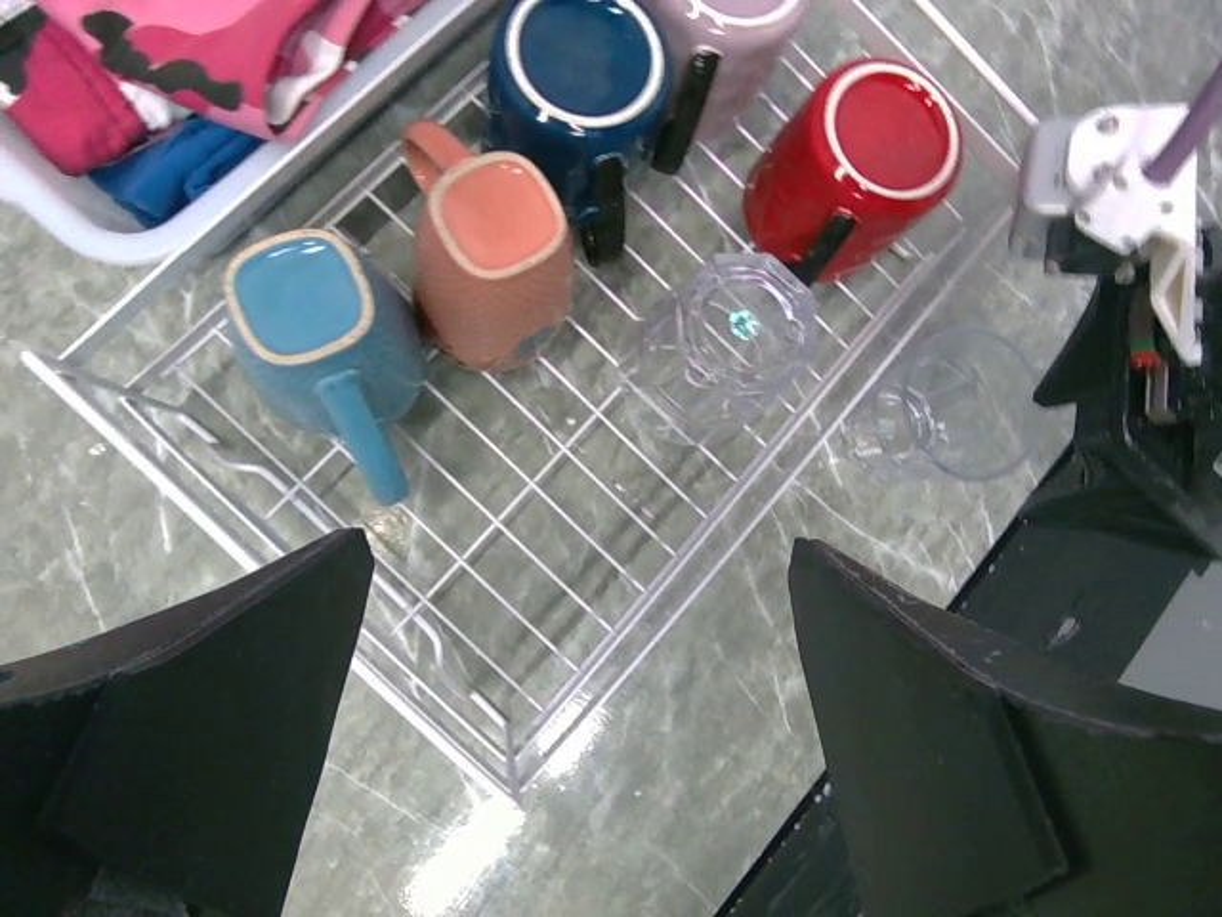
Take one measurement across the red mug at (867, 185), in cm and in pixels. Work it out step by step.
Real size ≈ 7.9 cm
Endpoints: (788, 119), (911, 222)
Size in pixels = √((911 − 788)² + (222 − 119)²) = 160 px
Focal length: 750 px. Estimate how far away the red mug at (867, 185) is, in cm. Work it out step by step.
Distance from the camera = focal length × real size / size in pixels = 750 × 7.9 / 160 = 37.0 cm
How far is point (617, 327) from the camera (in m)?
0.455
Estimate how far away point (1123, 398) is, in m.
0.243
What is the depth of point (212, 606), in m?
0.101
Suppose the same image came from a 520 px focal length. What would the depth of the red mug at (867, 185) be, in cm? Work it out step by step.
Distance from the camera = focal length × real size / size in pixels = 520 × 7.9 / 160 = 25.7 cm
